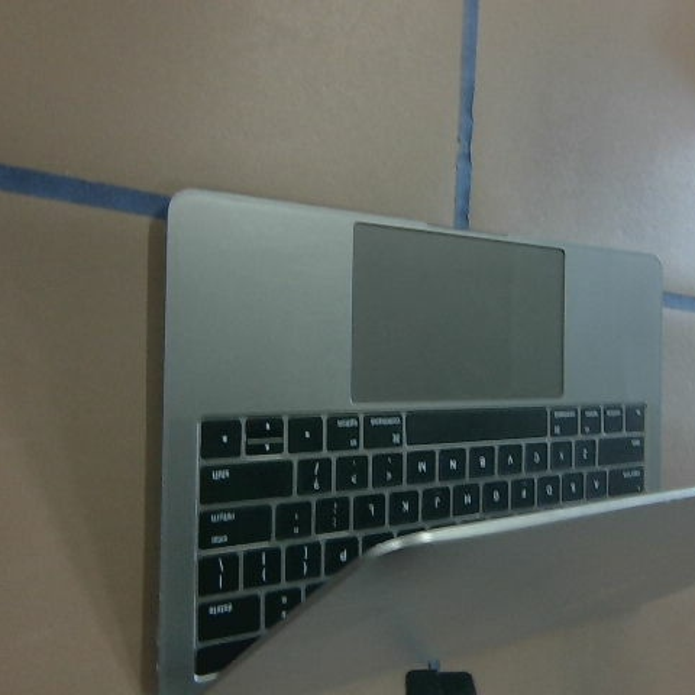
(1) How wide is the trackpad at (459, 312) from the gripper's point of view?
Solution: About 8.5 cm.
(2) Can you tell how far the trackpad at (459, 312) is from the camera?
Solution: Roughly 34.8 cm from the viewpoint.
